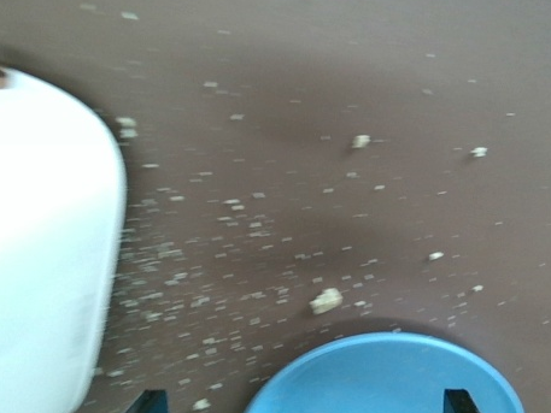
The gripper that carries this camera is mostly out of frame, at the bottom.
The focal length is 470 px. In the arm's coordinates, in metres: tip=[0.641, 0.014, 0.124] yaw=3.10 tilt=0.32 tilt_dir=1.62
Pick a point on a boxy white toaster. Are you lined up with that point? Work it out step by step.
Boxy white toaster: at (18, 291)
Spot straight below the gripper: (312, 240)
Error right in the picture ~ -0.107 m
Error up in the picture ~ 0.032 m, ignoring height (the point only appears below the landing spot because of the viewpoint)
Picture right, in the arm's axes = (cos(yaw), sin(yaw)) = (cos(3.10), sin(3.10)) = (-0.999, 0.042)
Picture up, in the arm's axes = (-sin(yaw), cos(yaw)) = (-0.042, -0.999)
Move = error right * picture right + error up * picture up = -0.107 * (-0.999, 0.042) + 0.032 * (-0.042, -0.999) = (0.106, -0.036) m
Target = tip + move = (0.641, 0.014) + (0.106, -0.036) = (0.747, -0.022) m
Length of the move = sqrt(0.106**2 + (-0.036)**2) = 0.112 m
Lined up (within 0.02 m)? 0.112 >= 0.02, so no
